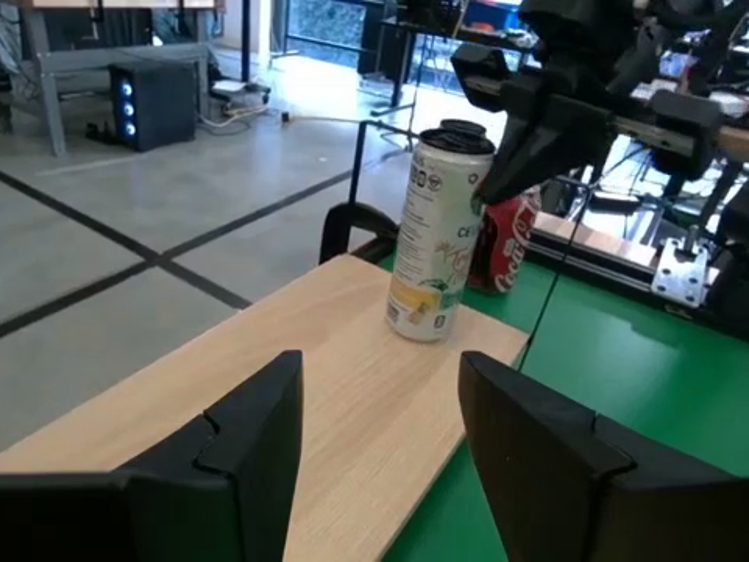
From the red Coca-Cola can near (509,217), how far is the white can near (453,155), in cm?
Approx. 21.7 centimetres
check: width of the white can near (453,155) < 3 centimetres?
No
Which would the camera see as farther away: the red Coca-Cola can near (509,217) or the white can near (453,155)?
The red Coca-Cola can
